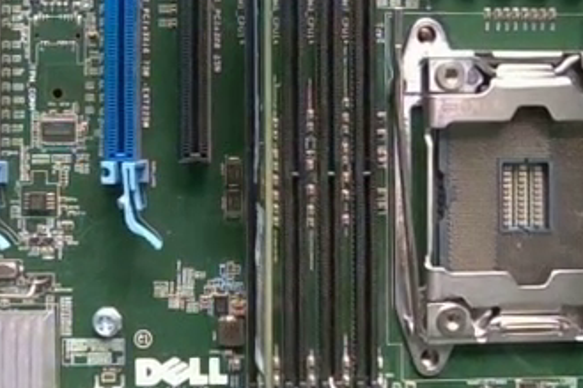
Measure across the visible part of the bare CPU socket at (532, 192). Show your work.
Actual span ≈ 8.5 cm
Endpoints: (531, 52), (534, 343)
Apparent span = √((534 - 531)² + (343 - 52)²) = 291 px
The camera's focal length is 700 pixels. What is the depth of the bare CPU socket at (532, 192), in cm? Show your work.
Distance = focal length × actual span / apparent span = 700 × 8.5 / 291 = 20.4 cm
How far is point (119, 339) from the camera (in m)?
0.203
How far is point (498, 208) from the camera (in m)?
0.204
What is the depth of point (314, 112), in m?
0.204
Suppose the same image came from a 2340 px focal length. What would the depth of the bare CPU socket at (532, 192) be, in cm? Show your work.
Distance = focal length × actual span / apparent span = 2340 × 8.5 / 291 = 68.4 cm
